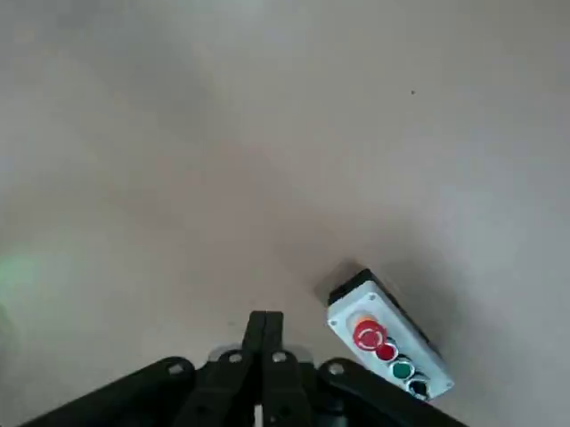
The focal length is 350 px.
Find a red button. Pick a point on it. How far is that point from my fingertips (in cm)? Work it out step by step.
Where the fingertips would meet: at (268, 330), depth ≈ 15.6 cm
Red button: at (369, 335), depth ≈ 39.0 cm
Ahead = object depth - fingertip depth = 39.0 - 15.6 = 23.4 cm
Right of the fingertips ≈ 10.2 cm
Down from the fingertips ≈ 8.3 cm
Straight-line distance = √(ahead² + right² + down²) = √(23.4² + 10.2² + 8.3²) = 26.8 cm
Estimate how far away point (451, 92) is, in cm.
39.0
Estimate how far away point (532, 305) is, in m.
0.455
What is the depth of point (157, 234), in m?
0.481
